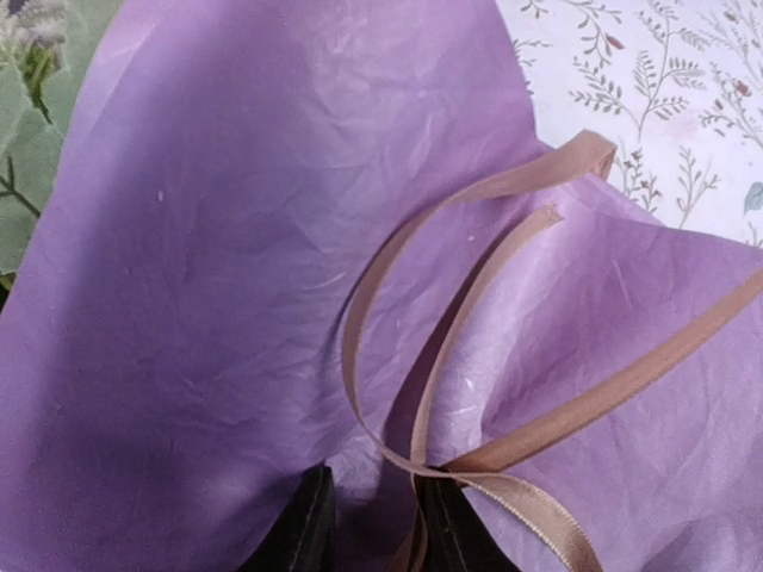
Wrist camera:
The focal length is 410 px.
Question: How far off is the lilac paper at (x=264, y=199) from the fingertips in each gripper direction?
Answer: 2.1 centimetres to the left / 7.0 centimetres up / 0.7 centimetres forward

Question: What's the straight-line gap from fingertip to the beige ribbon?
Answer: 4.3 centimetres

